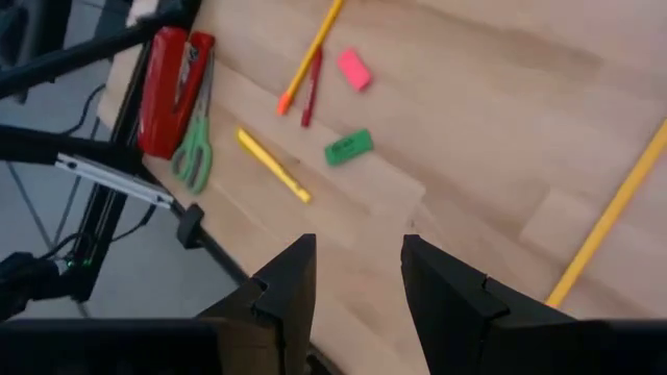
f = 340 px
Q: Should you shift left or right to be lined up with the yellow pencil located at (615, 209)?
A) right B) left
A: A
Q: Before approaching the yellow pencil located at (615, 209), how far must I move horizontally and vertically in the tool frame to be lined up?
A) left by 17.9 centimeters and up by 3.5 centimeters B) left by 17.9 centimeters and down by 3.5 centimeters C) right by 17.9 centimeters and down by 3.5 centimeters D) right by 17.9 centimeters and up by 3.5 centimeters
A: C
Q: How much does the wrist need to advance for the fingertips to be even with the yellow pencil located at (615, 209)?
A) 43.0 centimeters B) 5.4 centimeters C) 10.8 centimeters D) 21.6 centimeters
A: C
